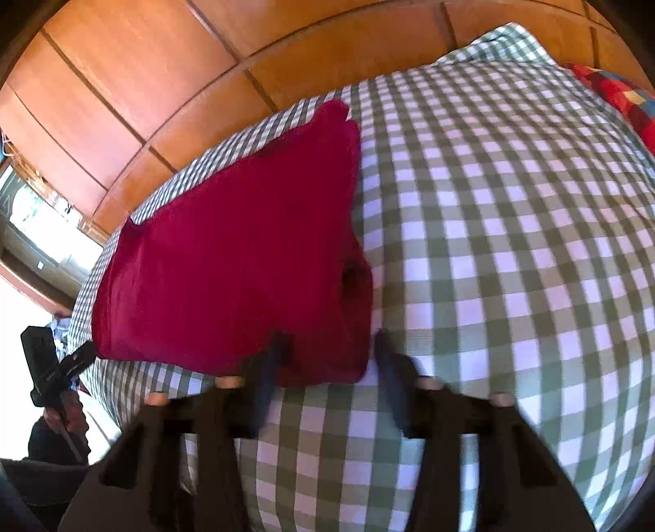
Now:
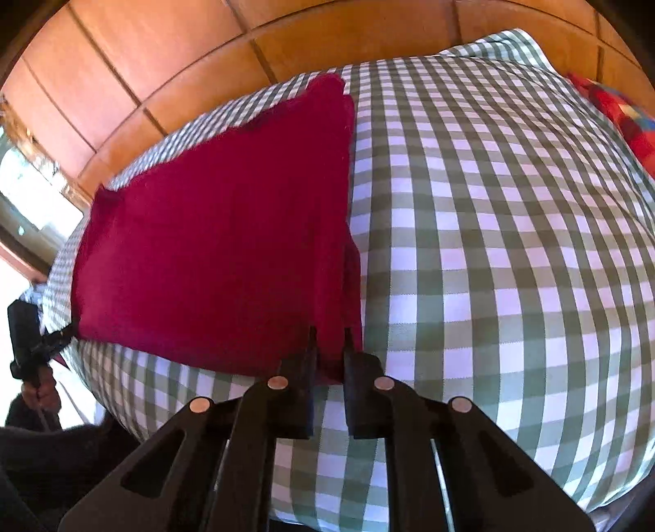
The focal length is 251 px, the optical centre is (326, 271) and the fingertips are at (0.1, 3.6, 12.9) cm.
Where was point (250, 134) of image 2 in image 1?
[263, 162]
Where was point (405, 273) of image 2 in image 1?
[418, 283]
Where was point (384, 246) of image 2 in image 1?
[396, 258]
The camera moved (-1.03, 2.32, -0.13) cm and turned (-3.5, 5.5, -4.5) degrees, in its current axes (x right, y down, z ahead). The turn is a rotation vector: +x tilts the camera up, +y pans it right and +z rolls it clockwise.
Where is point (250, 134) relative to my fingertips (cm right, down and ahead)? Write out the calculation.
Match in image 1: (263, 162)
Lens distortion: too large to triangulate
Depth by eye ≈ 23.3 cm
Right of the camera ≈ -8.1 cm
Down from the camera ≈ -14.8 cm
From the fingertips = (right, down, depth) - fingertips = (-8.1, -14.8, 23.3) - (0.1, 3.6, 12.9) = (-8.2, -18.4, 10.4) cm
Between the fingers? no
